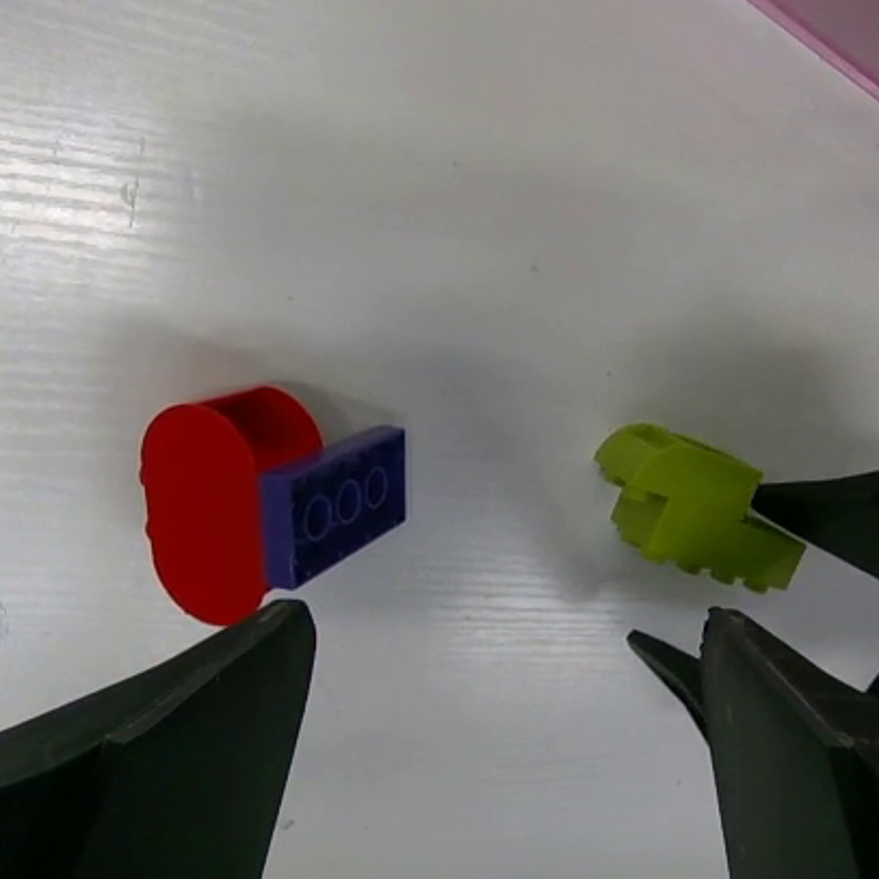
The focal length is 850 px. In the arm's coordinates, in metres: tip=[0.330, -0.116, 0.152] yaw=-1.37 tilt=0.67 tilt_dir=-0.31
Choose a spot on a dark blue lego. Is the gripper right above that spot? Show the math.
Dark blue lego: at (330, 503)
Spot straight below the gripper: (370, 469)
Gap right in the picture ≈ -0.014 m
Gap up in the picture ≈ -0.005 m
Picture right, in the arm's axes = (cos(yaw), sin(yaw)) = (cos(-1.37), sin(-1.37)) = (0.199, -0.980)
Picture up, in the arm's axes = (-sin(yaw), cos(yaw)) = (0.980, 0.199)
Move = gap right * picture right + gap up * picture up = -0.014 * (0.199, -0.980) + (-0.005) * (0.980, 0.199) = (-0.008, 0.013) m
Goal = tip + move = (0.330, -0.116) + (-0.008, 0.013) = (0.322, -0.103) m
Distance to move = sqrt((-0.008)^2 + 0.013^2) = 0.015 m
Lined up (within 0.02 m)? 0.015 < 0.02, so yes
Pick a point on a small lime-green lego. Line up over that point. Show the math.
Small lime-green lego: at (683, 509)
Spot straight below the gripper: (370, 469)
Gap right in the picture ≈ 0.103 m
Gap up in the picture ≈ -0.021 m
Picture right, in the arm's axes = (cos(yaw), sin(yaw)) = (cos(-1.37), sin(-1.37)) = (0.199, -0.980)
Picture up, in the arm's axes = (-sin(yaw), cos(yaw)) = (0.980, 0.199)
Move = gap right * picture right + gap up * picture up = 0.103 * (0.199, -0.980) + (-0.021) * (0.980, 0.199) = (0.000, -0.105) m
Goal = tip + move = (0.330, -0.116) + (0.000, -0.105) = (0.330, -0.221) m
Distance to move = sqrt(0.000^2 + (-0.105)^2) = 0.105 m
Already lined up (within 0.02 m)? 0.105 >= 0.02, so no
